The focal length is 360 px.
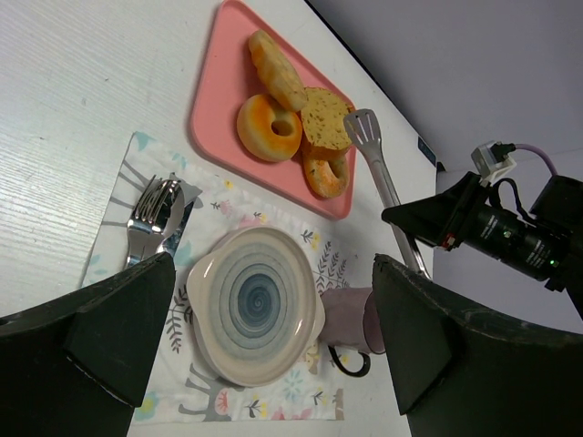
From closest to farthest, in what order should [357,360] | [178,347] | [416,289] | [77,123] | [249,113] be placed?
1. [416,289]
2. [77,123]
3. [178,347]
4. [249,113]
5. [357,360]

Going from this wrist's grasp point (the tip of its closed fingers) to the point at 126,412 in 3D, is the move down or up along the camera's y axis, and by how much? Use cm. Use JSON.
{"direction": "down", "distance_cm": 4.0}

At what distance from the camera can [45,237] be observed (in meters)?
0.291

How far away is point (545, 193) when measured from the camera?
414 millimetres

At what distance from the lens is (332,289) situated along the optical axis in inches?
21.32

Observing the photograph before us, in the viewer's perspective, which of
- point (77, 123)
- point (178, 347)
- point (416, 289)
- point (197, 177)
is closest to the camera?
point (416, 289)

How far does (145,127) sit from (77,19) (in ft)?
0.359

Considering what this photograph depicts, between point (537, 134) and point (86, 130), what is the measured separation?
861 millimetres

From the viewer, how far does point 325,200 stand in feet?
1.845

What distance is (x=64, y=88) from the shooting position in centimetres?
31.2

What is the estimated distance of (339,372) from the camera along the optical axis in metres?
0.545

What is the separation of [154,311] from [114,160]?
0.842ft

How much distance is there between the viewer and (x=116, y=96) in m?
0.345

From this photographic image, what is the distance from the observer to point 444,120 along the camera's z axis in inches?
32.05

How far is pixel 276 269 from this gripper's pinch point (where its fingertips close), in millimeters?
315

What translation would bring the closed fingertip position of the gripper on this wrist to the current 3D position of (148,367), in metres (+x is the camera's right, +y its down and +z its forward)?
(-0.042, 0.034, -0.027)

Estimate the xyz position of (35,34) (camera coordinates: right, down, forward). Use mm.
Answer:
(-212, -160, 301)

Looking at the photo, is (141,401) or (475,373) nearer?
(475,373)

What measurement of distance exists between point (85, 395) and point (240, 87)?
431 millimetres

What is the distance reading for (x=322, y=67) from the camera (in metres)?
0.598

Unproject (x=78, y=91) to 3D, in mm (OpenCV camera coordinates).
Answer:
(-186, -118, 321)

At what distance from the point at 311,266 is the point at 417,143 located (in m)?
0.527

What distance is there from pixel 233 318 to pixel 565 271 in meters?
0.364

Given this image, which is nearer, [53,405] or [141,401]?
[53,405]

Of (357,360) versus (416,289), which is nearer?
(416,289)

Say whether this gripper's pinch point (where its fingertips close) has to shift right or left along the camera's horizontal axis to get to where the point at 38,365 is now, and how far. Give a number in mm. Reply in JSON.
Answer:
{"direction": "left", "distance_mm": 40}

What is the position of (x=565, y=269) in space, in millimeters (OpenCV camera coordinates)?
(301, 51, 379)
